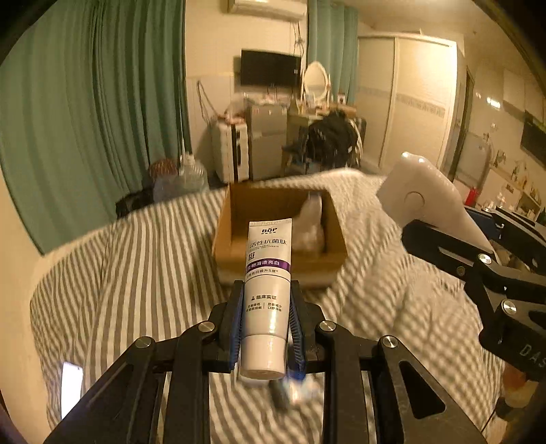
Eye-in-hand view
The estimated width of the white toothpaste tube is 22 millimeters.
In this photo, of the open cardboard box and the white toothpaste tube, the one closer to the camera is the white toothpaste tube.
